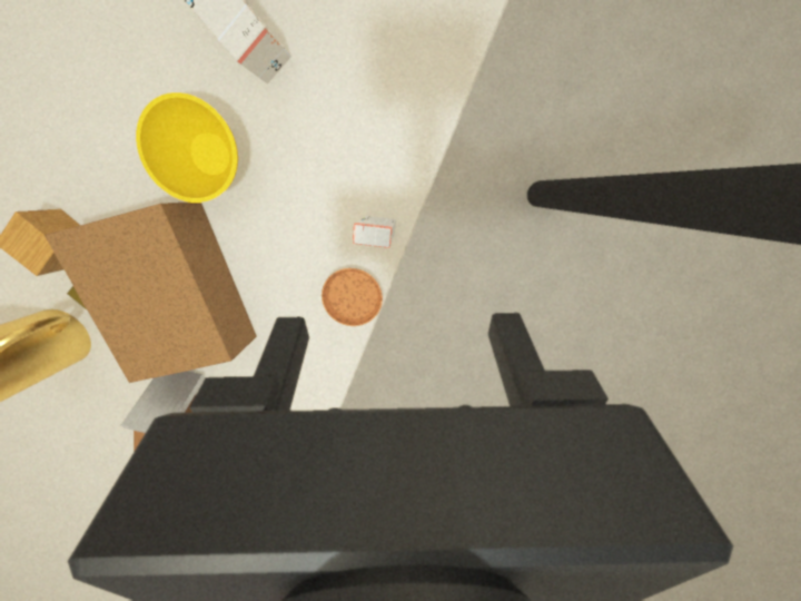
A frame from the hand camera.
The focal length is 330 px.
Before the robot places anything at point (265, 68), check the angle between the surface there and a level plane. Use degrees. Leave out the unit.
90
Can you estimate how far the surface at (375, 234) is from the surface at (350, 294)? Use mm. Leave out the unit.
119
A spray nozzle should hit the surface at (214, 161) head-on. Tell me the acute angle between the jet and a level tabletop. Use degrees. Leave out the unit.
90
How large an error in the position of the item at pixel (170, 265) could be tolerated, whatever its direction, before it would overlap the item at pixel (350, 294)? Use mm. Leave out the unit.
94
